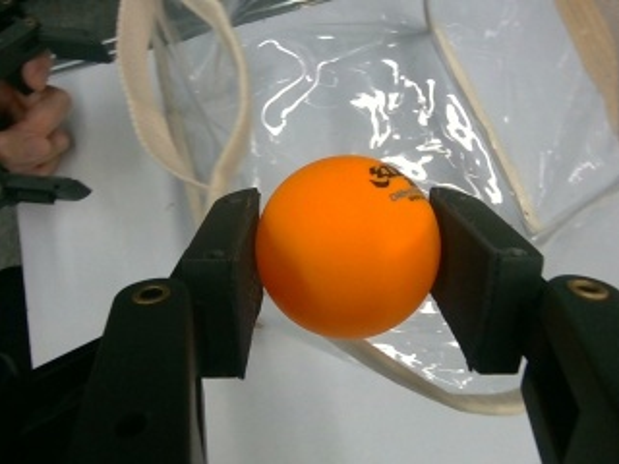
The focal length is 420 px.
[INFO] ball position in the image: (347,244)
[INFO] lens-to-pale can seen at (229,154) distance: not found
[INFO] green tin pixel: not in view
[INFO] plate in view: no
